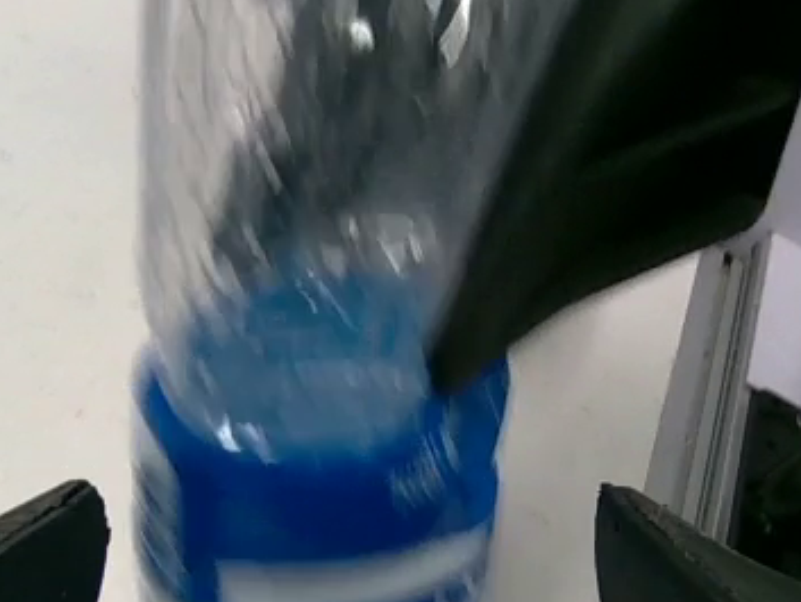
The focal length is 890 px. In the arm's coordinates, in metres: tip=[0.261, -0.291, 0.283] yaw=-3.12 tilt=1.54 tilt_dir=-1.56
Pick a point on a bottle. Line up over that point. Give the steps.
Bottle: at (316, 532)
Spot straight below the gripper: (345, 504)
Offset right in the image ≈ -0.009 m
Offset up in the image ≈ -0.017 m
Image right, in the arm's axes = (cos(yaw), sin(yaw)) = (cos(-3.12), sin(-3.12)) = (-1.000, -0.022)
Image up, in the arm's axes = (-sin(yaw), cos(yaw)) = (0.022, -1.000)
Move = offset right × image right + offset up × image up = -0.009 × (-1.000, -0.022) + (-0.017) × (0.022, -1.000) = (0.009, 0.017) m
Target = tip + move = (0.261, -0.291) + (0.009, 0.017) = (0.270, -0.274) m
Distance to move = √(0.009² + 0.017²) = 0.019 m
Lined up before the move (within 0.02 m)? 0.019 < 0.02, so yes
